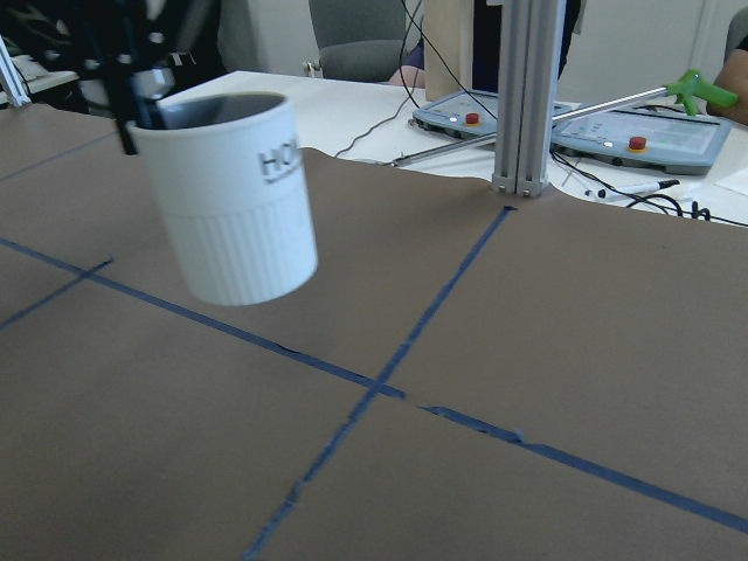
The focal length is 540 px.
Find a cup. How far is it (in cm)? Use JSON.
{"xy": [224, 166], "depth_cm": 27.8}
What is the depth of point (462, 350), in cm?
49.0
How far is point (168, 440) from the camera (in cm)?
42.9
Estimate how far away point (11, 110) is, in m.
1.229
